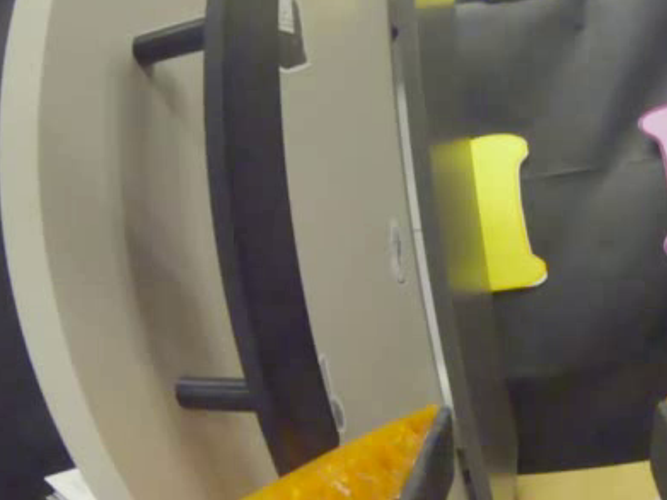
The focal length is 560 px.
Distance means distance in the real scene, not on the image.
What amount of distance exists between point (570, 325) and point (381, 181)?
2.084ft

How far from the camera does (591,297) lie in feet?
2.786

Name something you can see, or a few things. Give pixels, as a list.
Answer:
- cabinet door (195,135)

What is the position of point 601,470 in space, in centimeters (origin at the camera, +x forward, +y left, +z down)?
(81.8, -43.4, 46.2)

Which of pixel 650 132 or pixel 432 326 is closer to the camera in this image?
pixel 432 326

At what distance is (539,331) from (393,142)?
2.015ft

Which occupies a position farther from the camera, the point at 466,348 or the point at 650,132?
the point at 650,132

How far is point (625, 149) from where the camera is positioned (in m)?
0.807

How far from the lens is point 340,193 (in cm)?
31.5

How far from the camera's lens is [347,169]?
0.329m

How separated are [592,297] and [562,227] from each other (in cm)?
14.9

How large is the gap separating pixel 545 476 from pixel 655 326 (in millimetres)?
373

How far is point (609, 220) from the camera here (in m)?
0.825

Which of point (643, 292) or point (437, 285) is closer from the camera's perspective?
point (437, 285)

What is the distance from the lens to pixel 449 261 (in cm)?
43.8

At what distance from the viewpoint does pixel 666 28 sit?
2.453 feet

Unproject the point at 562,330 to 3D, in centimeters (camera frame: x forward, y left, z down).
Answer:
(87.5, -38.6, 16.5)

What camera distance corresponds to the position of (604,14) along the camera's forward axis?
805 mm
